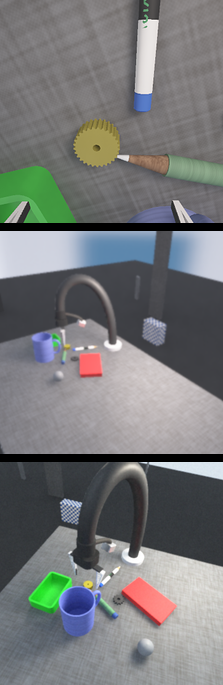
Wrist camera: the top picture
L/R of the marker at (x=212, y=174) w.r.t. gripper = right
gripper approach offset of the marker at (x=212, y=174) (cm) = 3.2
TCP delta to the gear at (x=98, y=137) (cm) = 0.3 left, 2.3 up, 3.5 forward
